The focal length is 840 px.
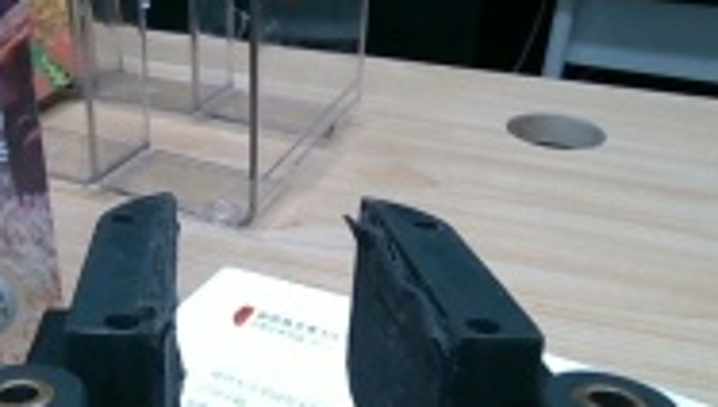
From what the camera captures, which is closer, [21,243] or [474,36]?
[21,243]

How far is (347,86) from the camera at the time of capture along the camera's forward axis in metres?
0.438

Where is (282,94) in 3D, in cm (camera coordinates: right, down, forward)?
(-3.3, -4.6, 35.2)

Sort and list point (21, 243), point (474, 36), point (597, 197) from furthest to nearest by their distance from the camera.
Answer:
point (474, 36), point (597, 197), point (21, 243)

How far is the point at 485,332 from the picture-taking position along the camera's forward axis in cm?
8.1

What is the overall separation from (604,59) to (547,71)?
122 millimetres

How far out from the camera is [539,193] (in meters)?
0.404

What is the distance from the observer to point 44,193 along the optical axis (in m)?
0.229

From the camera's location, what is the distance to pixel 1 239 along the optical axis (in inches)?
8.90

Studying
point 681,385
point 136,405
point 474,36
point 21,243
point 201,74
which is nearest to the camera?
point 136,405

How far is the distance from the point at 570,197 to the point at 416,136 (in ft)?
0.293

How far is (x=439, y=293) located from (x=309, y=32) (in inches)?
11.62

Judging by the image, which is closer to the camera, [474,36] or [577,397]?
[577,397]

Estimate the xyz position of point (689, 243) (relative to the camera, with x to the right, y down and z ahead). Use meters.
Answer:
(0.132, 0.017, 0.372)

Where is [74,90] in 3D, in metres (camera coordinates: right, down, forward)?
(-0.166, -0.067, 0.470)

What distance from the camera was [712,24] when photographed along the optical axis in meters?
1.806

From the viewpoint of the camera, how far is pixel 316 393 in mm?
204

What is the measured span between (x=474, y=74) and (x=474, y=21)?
1.178 meters

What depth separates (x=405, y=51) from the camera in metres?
1.884

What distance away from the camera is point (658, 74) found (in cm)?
186.5

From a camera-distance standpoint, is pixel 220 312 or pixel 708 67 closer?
pixel 220 312

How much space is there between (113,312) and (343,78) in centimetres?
37.5

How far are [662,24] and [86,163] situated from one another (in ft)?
5.399
